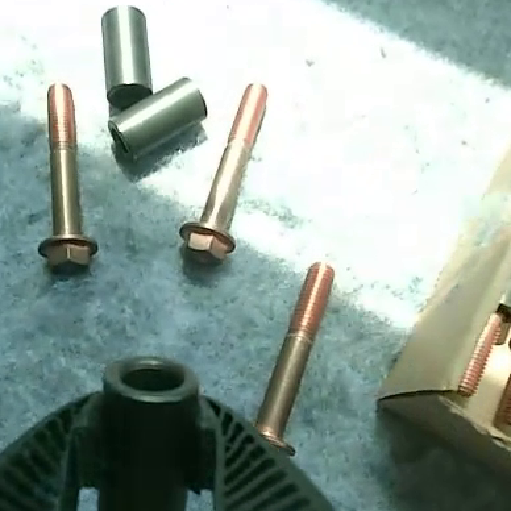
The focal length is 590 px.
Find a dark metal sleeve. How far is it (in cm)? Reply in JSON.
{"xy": [124, 23], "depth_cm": 22.1}
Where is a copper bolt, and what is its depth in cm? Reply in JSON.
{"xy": [285, 385], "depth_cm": 19.7}
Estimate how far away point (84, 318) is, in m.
0.209
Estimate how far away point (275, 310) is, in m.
0.212
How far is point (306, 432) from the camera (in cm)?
20.2
